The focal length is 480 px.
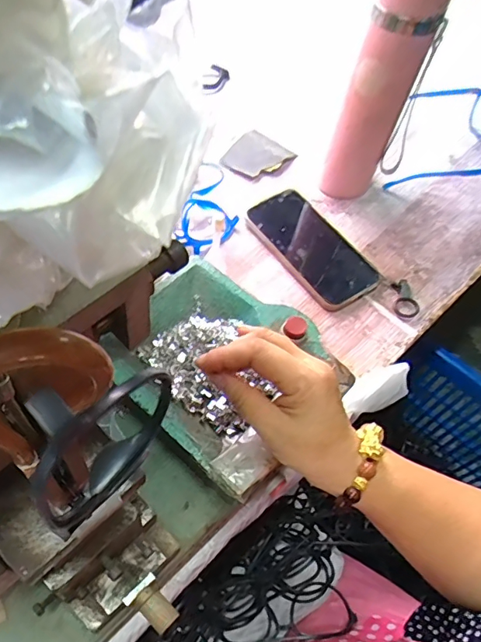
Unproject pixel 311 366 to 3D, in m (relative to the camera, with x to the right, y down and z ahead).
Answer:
(0.046, 0.033, 0.335)

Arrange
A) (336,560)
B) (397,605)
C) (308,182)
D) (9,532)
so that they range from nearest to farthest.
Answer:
(9,532), (397,605), (336,560), (308,182)

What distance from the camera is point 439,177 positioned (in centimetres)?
64.4

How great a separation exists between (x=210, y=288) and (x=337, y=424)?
0.603 ft

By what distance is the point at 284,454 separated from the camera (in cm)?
33.6

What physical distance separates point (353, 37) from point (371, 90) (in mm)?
50

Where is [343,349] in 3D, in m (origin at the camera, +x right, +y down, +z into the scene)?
(0.102, 0.034, 0.519)

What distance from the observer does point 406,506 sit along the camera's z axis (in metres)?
0.34

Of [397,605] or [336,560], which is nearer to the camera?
[397,605]

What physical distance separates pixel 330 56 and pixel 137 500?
1.643 ft

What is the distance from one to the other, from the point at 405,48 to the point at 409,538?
16.63 inches

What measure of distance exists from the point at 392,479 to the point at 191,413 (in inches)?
6.13

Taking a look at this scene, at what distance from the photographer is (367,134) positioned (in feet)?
1.93

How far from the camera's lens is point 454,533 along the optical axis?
0.33m

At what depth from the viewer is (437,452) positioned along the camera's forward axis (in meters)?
1.09

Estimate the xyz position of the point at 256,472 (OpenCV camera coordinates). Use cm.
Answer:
(1.1, 11.5, 35.3)

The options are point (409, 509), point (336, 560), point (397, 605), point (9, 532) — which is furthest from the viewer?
point (336, 560)

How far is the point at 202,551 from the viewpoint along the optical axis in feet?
1.24

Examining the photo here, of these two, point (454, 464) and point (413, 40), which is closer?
point (413, 40)

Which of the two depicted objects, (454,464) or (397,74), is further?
(454,464)

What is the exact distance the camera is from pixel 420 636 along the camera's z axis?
1.116 ft

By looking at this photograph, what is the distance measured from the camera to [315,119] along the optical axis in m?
0.62

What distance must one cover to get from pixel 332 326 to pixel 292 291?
59mm
